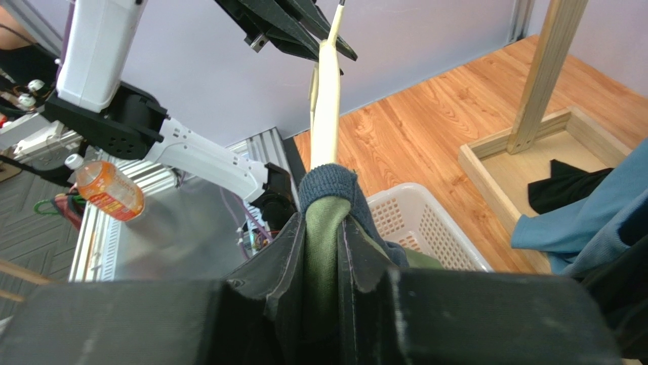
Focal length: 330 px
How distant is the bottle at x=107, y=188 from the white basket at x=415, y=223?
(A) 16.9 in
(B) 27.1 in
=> (B)
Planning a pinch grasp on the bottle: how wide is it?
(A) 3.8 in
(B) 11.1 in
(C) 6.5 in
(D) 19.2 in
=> (A)
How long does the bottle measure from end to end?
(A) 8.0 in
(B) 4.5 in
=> (A)
